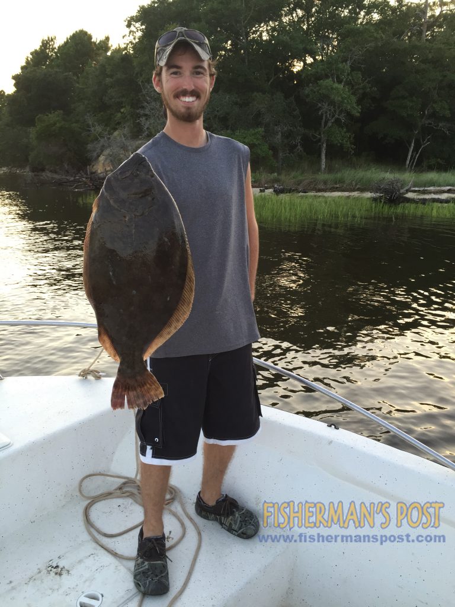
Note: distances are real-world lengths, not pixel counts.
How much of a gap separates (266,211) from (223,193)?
783 inches

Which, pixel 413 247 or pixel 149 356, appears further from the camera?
pixel 413 247

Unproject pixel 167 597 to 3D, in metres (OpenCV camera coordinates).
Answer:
(-0.31, 1.52, 2.41)

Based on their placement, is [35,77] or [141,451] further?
[35,77]

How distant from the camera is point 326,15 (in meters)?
38.4

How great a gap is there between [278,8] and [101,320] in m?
44.0

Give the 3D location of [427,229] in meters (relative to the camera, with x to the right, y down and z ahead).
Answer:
(8.49, -3.13, 19.69)

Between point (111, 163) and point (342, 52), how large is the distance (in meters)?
20.5

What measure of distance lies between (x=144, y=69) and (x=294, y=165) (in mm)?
16198

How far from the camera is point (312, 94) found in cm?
3625

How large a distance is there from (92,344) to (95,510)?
5958 mm

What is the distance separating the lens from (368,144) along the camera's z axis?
43.9 meters

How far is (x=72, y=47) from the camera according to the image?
223 feet

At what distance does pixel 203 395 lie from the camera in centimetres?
245

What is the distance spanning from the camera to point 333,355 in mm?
8289

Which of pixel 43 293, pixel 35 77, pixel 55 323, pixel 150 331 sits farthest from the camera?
pixel 35 77

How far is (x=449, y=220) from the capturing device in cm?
2161

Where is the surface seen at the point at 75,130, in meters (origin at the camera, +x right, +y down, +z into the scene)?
(-16.44, -18.69, 50.19)

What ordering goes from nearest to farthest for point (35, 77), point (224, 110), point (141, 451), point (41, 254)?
point (141, 451), point (41, 254), point (224, 110), point (35, 77)

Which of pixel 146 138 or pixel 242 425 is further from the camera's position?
pixel 146 138

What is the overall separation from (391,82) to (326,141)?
7.57 metres

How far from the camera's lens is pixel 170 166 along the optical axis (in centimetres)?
224

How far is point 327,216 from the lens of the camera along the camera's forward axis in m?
22.1
